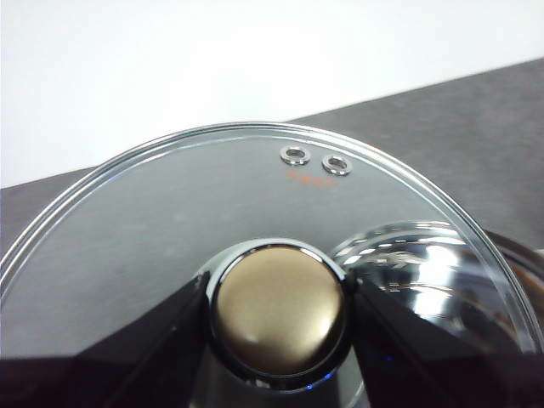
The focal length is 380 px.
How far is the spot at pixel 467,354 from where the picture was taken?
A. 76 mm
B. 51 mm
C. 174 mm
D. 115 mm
A
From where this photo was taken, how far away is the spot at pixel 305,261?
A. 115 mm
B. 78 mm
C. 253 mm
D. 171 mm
A
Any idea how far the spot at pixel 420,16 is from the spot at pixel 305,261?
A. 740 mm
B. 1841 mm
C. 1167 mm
A
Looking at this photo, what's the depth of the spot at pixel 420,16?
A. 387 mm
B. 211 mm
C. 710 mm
C
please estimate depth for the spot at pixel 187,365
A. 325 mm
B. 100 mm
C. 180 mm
B
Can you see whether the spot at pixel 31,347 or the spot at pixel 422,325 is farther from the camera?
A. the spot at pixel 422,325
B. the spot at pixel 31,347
B
